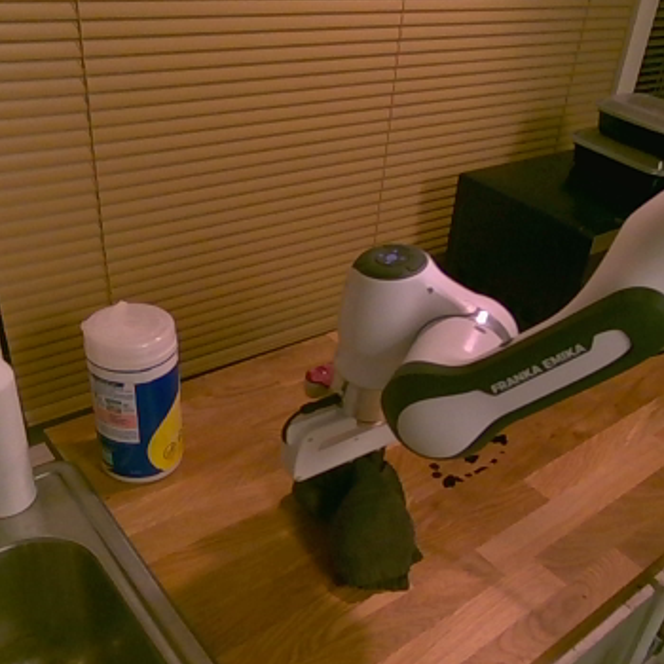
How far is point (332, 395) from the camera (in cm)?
79.1
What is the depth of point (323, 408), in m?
0.785
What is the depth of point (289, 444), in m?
0.799
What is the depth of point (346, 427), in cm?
80.6
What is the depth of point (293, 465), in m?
0.801
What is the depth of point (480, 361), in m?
0.622
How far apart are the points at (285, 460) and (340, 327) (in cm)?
16.7
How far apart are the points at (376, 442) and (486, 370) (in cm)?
26.9
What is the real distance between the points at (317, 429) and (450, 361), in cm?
19.3
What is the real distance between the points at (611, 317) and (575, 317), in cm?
2.7
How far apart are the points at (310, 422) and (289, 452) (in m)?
0.045
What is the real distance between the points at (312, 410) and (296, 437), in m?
0.033
